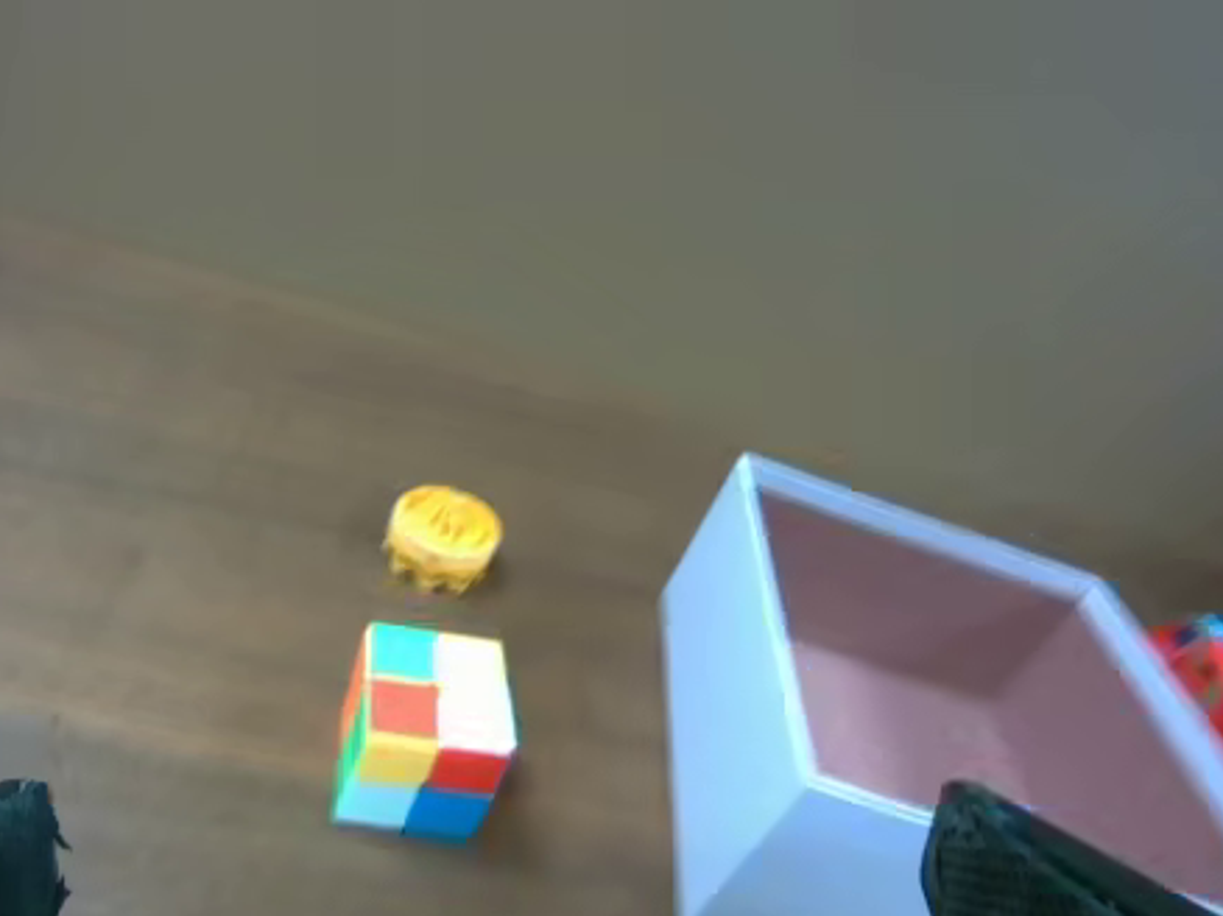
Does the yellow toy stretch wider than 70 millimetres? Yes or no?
No
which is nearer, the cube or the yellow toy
The nearer to the camera, of the cube and the yellow toy, is the cube.
